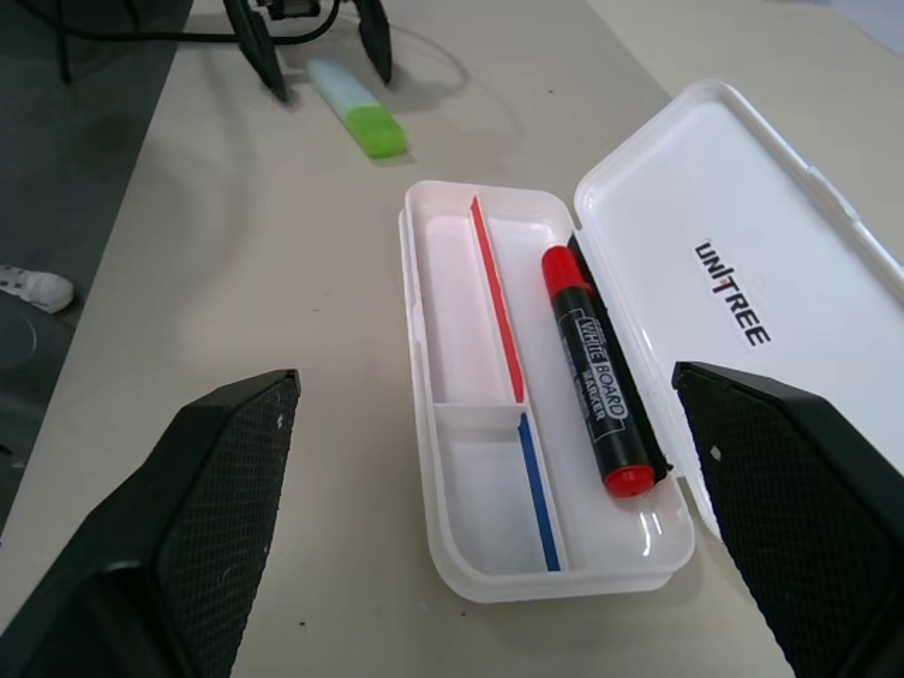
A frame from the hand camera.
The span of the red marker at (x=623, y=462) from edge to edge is 16 mm.
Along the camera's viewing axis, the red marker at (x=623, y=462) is 202 mm out.
